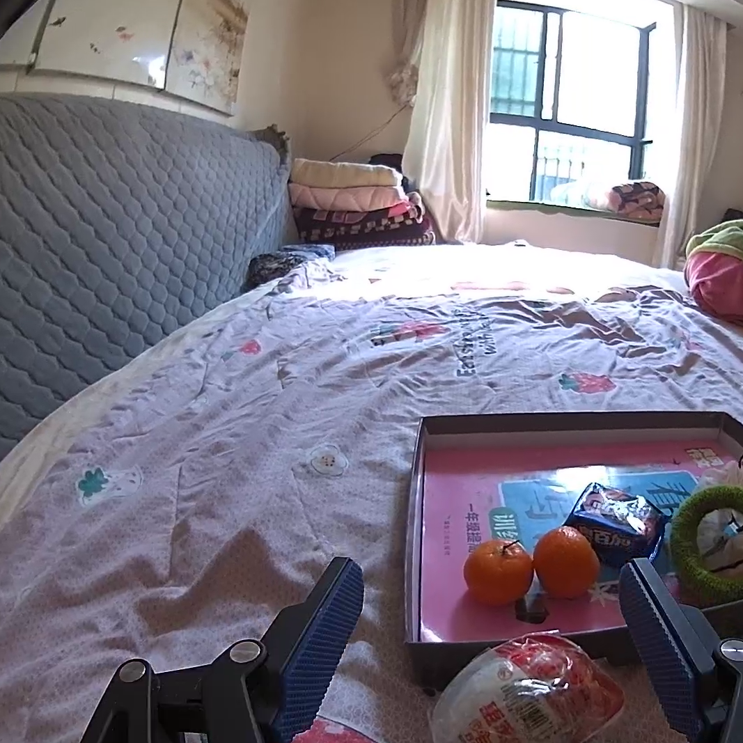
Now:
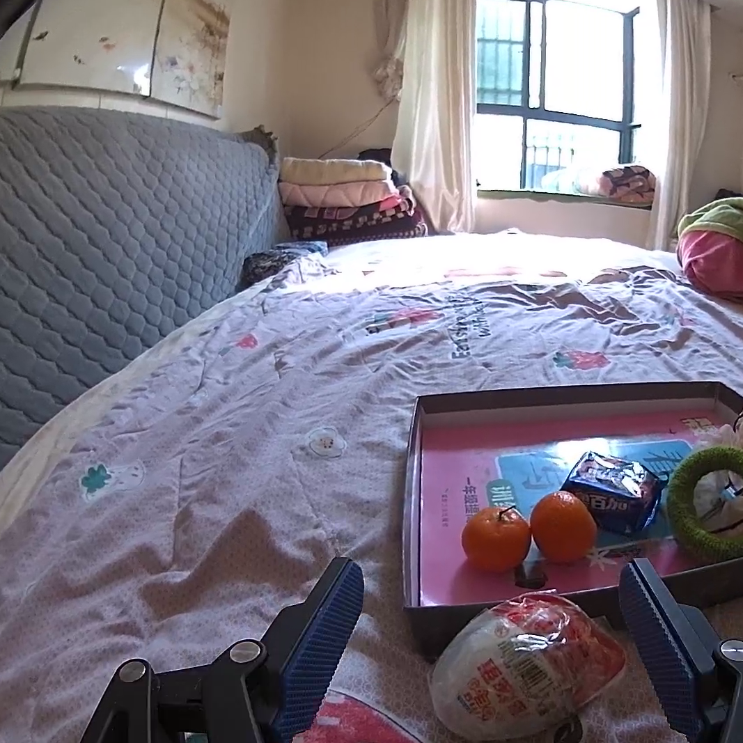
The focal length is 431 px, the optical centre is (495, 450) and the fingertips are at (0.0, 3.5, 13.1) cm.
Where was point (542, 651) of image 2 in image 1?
[544, 696]
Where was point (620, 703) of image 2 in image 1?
[616, 741]
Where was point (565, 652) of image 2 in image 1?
[566, 696]
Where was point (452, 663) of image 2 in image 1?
[454, 702]
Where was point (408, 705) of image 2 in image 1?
[407, 738]
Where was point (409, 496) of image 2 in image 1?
[411, 521]
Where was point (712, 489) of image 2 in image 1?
[715, 526]
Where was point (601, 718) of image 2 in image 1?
out of view
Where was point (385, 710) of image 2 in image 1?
[384, 742]
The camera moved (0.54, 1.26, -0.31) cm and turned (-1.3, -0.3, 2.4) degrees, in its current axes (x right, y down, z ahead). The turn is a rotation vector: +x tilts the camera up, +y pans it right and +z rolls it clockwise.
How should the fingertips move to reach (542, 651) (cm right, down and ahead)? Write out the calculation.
In image 1: (544, 696)
Lens distortion: too large to triangulate
Estimated depth ≈ 13.9 cm
Right of the camera ≈ 1.6 cm
Down from the camera ≈ 7.1 cm
From the fingertips = (right, down, depth) - fingertips = (1.6, 7.1, 13.9) - (0.0, 3.5, 13.1) = (1.6, 3.6, 0.8) cm
Would the fingertips close on that exact spot? no
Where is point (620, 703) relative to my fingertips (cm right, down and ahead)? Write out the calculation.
In image 1: (616, 741)
Lens distortion: too large to triangulate
Estimated depth ≈ 16.1 cm
Right of the camera ≈ 5.5 cm
Down from the camera ≈ 11.2 cm
From the fingertips = (right, down, depth) - fingertips = (5.5, 11.2, 16.1) - (0.0, 3.5, 13.1) = (5.5, 7.7, 3.0) cm
Would the fingertips close on that exact spot? no
